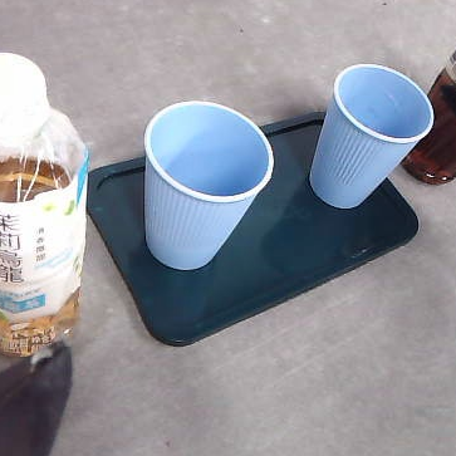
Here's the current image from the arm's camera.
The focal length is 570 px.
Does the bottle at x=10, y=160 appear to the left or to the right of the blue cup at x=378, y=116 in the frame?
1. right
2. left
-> 2.
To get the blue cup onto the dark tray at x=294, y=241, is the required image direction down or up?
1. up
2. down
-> 2.
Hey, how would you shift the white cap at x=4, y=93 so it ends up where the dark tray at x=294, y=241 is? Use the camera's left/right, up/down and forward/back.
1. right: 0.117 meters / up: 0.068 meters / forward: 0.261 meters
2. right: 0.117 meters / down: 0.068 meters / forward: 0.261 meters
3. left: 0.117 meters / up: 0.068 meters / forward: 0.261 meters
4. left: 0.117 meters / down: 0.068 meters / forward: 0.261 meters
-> 2.
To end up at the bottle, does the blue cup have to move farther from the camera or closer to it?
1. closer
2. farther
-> 1.
